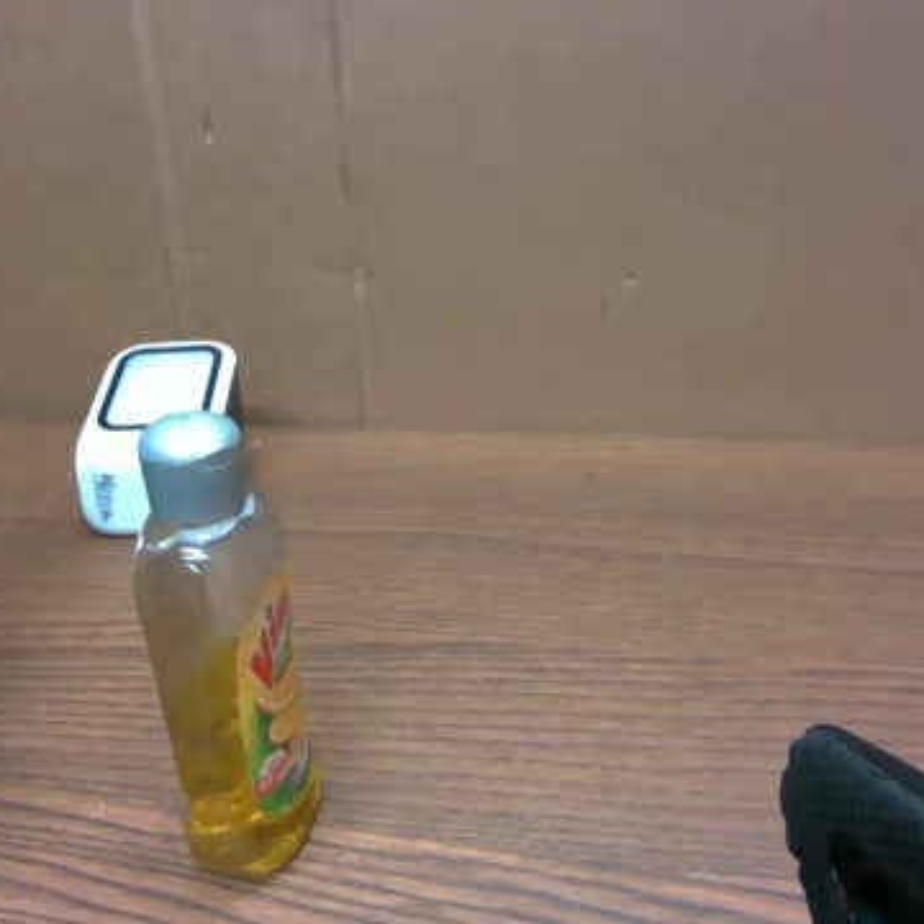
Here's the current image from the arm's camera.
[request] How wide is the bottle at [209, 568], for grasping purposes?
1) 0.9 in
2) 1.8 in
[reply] 2
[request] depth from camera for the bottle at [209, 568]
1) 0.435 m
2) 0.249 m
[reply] 2
